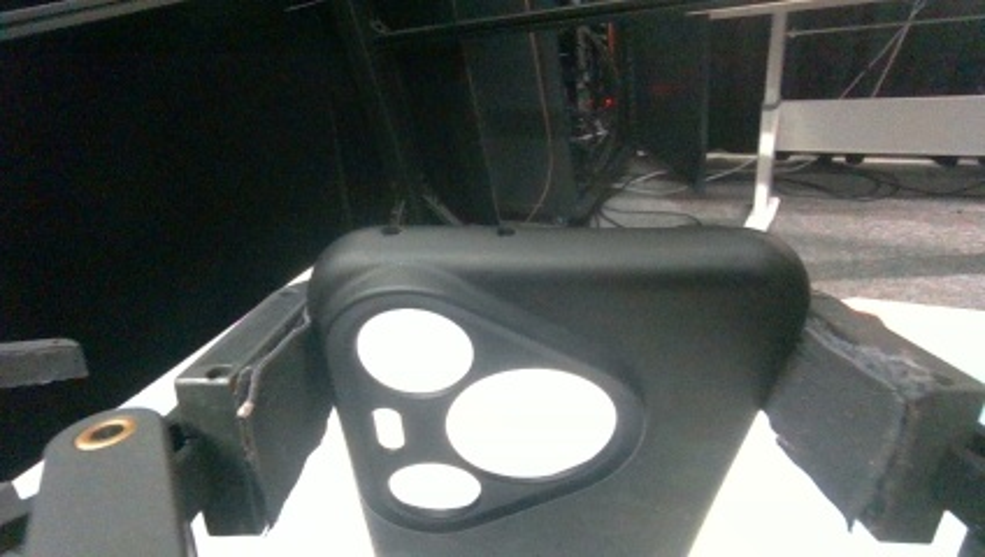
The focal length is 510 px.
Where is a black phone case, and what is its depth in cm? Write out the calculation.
Pixel: (558, 384)
Opposite edges: (333, 392), (770, 392)
Size in the image = 770 − 333 = 437 px
Physical size ≈ 7.3 cm
Depth = focal length × physical size / size in the image = 510 × 7.3 / 437 = 8.5 cm
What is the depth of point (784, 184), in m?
1.83
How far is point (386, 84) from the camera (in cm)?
148.0
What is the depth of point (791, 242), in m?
1.56
